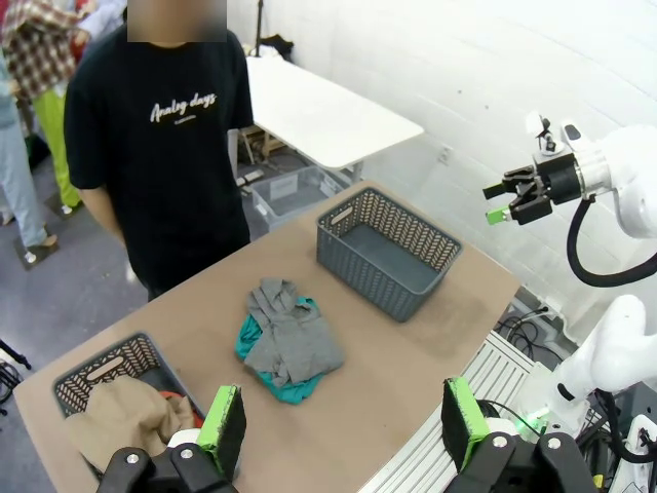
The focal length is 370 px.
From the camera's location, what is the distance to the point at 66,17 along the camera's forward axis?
1.211 meters

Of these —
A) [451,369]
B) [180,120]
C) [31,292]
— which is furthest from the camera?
[31,292]

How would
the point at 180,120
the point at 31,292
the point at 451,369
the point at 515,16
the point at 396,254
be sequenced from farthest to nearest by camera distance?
the point at 31,292, the point at 515,16, the point at 396,254, the point at 451,369, the point at 180,120

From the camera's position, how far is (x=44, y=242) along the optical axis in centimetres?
182.1

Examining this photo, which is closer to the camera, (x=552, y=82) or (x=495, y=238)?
(x=552, y=82)

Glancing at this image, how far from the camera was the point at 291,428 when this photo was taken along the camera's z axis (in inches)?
24.69

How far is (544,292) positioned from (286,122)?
169.4 centimetres

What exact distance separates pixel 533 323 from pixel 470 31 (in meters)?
1.667

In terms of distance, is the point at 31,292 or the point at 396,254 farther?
the point at 31,292

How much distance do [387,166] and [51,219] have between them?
2308mm

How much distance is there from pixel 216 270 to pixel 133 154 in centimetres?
33.8

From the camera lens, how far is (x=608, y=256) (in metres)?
1.529

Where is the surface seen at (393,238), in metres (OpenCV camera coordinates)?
(0.179, -0.020, 0.985)

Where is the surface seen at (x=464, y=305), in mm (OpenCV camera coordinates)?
(344, 148, 880)

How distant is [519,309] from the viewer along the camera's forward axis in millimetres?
2023

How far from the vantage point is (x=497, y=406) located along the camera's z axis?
83.4 centimetres

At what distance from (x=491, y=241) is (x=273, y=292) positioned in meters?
1.692

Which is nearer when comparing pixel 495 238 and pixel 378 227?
pixel 378 227

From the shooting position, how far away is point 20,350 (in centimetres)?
138.0

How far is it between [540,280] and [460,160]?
2.746 ft

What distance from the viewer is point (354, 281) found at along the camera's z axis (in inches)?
33.64

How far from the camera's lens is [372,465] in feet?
1.946

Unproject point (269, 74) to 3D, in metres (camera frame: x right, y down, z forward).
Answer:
(-0.296, -0.887, 1.775)
